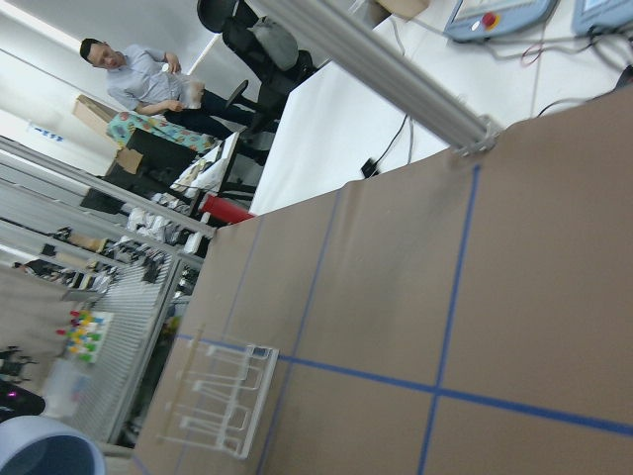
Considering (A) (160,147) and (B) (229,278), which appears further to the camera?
(A) (160,147)

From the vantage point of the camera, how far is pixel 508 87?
0.886 meters

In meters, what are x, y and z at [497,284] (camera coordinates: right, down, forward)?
(0.246, 0.066, 0.623)

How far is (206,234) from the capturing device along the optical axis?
171.9 cm

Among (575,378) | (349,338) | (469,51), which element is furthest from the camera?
(469,51)

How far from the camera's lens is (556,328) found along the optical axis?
1.745 ft

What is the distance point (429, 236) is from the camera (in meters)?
0.771

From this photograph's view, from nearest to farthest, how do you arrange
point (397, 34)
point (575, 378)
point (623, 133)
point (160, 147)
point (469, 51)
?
point (575, 378)
point (623, 133)
point (469, 51)
point (397, 34)
point (160, 147)

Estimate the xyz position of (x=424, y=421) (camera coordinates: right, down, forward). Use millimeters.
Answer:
(150, 257, 634)

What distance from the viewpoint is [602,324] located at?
1.611 feet

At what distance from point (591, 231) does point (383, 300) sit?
0.358m

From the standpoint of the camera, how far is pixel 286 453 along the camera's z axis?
0.856 meters

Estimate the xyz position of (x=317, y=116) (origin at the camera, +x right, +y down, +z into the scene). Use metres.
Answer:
(0.005, -0.411, 1.567)

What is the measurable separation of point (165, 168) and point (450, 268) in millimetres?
2060

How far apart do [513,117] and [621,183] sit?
347 millimetres

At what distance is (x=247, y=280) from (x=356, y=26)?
0.864 metres

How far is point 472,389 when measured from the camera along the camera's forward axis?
0.591m

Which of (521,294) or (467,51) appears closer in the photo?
(521,294)

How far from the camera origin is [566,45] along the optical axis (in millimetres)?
810

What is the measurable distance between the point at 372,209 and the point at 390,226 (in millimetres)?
81

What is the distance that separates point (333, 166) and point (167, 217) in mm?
684

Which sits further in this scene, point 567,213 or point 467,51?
point 467,51

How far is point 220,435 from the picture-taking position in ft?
3.493
